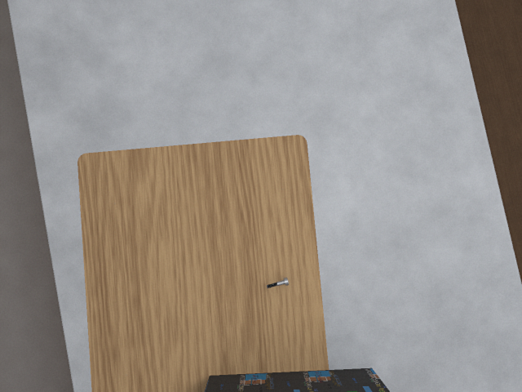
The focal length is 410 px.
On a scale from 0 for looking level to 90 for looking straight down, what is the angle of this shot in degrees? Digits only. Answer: 87
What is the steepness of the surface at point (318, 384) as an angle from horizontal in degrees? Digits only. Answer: 90
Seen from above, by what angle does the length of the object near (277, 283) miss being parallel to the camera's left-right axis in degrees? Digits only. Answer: 15
